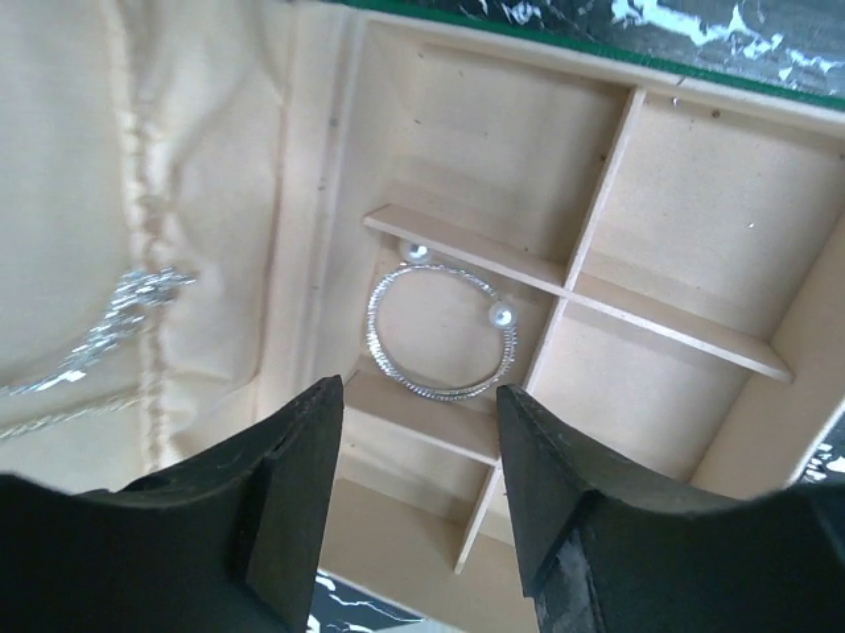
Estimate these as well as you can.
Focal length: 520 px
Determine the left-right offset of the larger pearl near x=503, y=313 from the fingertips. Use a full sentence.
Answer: Relative to the jaws, the side-to-side position of the larger pearl near x=503, y=313 is 3.6 cm to the right.
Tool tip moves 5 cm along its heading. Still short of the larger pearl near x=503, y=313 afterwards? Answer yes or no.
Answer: Yes.
